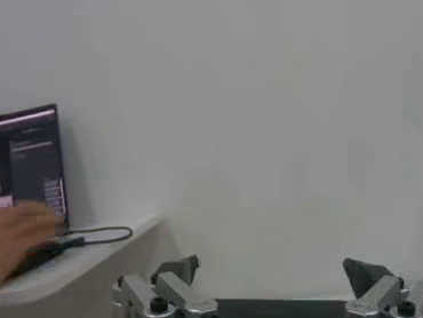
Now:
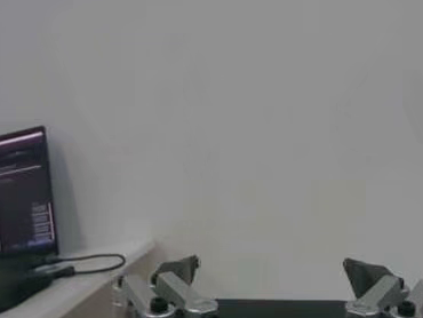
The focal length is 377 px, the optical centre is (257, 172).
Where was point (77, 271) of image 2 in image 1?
[87, 242]
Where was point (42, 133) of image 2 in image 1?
[54, 110]
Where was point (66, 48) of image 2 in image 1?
[77, 28]
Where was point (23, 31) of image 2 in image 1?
[35, 11]
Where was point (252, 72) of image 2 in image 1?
[257, 54]
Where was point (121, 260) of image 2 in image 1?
[129, 232]
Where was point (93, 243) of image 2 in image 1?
[103, 216]
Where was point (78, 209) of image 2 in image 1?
[88, 185]
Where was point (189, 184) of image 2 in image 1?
[194, 163]
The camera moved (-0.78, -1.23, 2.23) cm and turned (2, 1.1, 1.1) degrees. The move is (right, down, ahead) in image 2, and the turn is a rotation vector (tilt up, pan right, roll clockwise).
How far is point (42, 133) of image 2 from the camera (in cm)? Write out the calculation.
Match in image 1: (54, 110)
Lens distortion: small
Without the rotation = (54, 110) rotated by (-2, -1.1, -1.1) degrees = (45, 127)
Parallax in y = 127 - 133 = -6 px, too small to triangulate
Depth by eye ≈ 73.0 cm
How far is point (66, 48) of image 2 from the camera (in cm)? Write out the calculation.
Match in image 1: (77, 28)
Lens distortion: small
Without the rotation = (77, 28) rotated by (-2, -1.1, -1.1) degrees = (68, 45)
Parallax in y = 45 - 48 = -3 px, too small to triangulate
Depth by eye ≈ 73.1 cm
